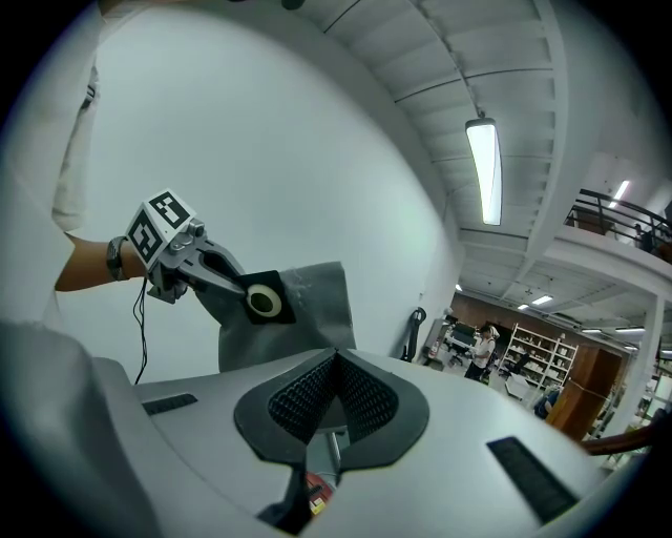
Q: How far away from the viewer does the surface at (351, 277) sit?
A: 927mm
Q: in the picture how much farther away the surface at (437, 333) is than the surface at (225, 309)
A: 1988mm
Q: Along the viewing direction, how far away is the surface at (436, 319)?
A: 2313mm
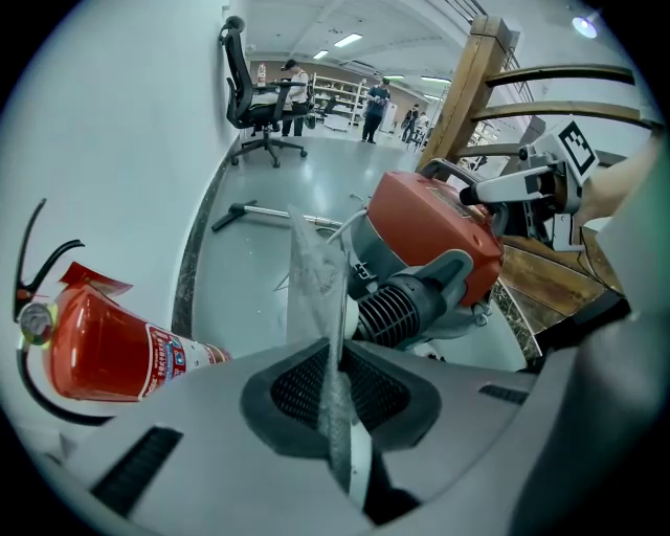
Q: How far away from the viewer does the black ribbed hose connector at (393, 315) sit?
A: 118mm
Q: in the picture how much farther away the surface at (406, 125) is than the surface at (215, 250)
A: 2695mm
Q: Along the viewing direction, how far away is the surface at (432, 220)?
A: 133mm
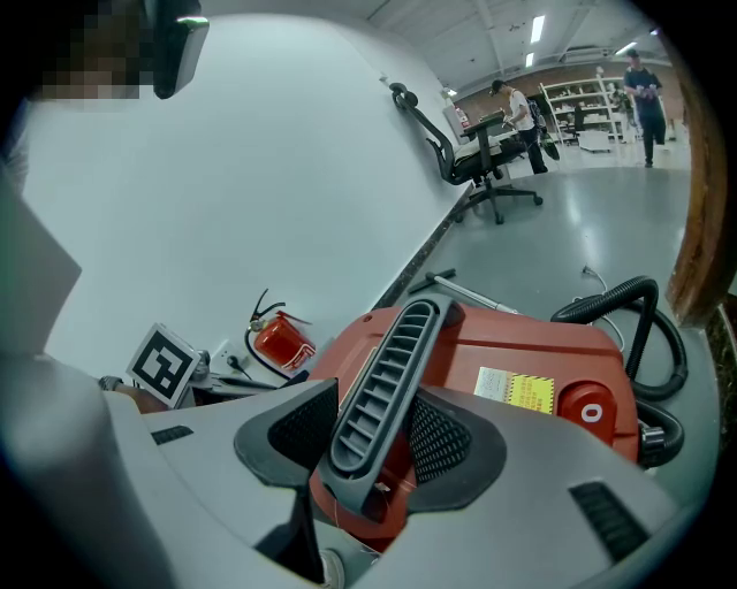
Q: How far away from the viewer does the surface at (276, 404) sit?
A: 65mm
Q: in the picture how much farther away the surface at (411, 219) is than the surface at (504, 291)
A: 398mm
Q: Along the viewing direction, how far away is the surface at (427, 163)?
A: 1098mm
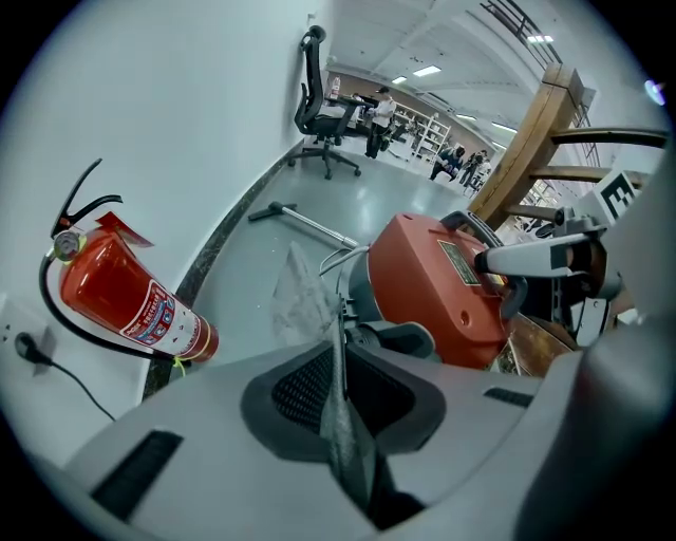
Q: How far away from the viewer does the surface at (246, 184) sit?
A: 692mm
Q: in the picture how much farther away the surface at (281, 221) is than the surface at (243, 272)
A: 206mm
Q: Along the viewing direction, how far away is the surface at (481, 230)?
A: 139mm
